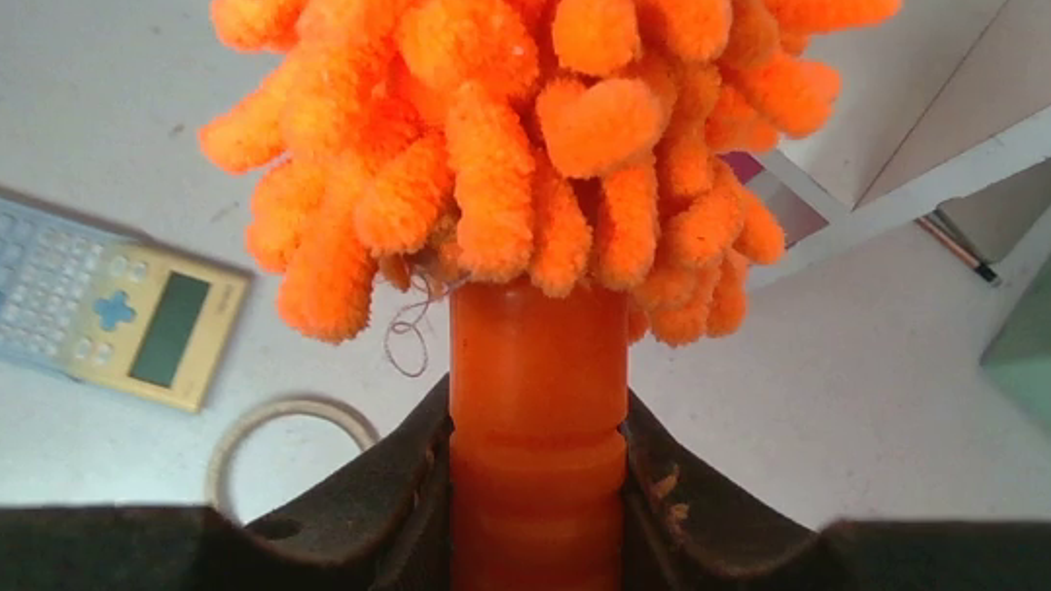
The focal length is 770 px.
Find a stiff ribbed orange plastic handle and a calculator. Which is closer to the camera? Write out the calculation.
Stiff ribbed orange plastic handle: pixel (540, 364), depth ≈ 10.3 cm
Calculator: pixel (34, 286), depth ≈ 39.8 cm
Compare the depths: 10.3 < 39.8
Closer to the camera: stiff ribbed orange plastic handle
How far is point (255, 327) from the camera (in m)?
0.428
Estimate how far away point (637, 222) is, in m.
0.092
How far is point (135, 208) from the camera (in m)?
0.429
